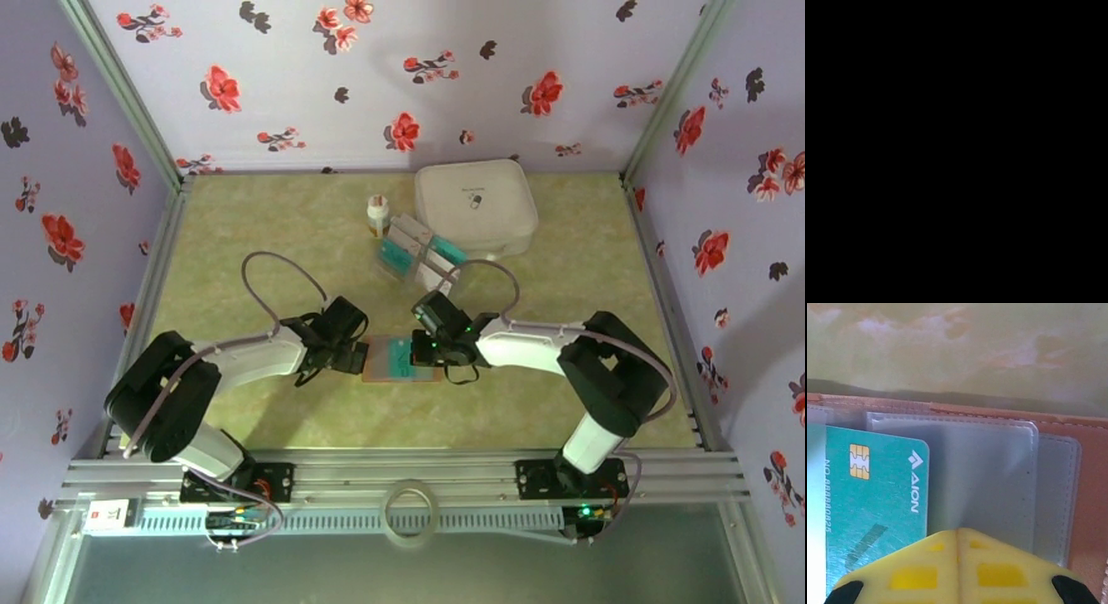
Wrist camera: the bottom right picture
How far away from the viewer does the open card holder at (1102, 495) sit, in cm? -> Looks like 8.4 cm.
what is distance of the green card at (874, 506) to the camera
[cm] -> That's 10.8 cm.
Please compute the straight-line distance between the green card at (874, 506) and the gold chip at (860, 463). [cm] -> They're about 1.6 cm apart.
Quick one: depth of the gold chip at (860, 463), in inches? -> It's 4.3 in away.
